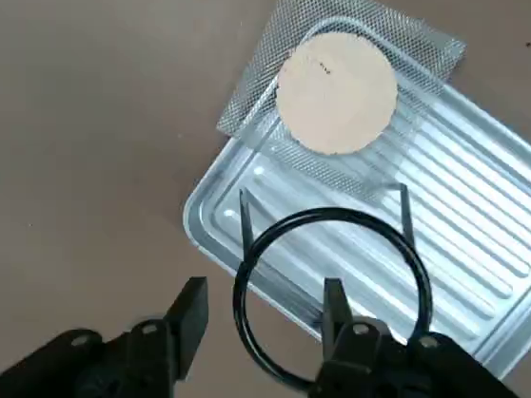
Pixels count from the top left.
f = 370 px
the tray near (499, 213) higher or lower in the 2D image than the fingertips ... Higher
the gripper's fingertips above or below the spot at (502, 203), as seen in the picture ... Below
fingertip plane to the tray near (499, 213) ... 0.111 m
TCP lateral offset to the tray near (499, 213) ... Right by 0.159 m
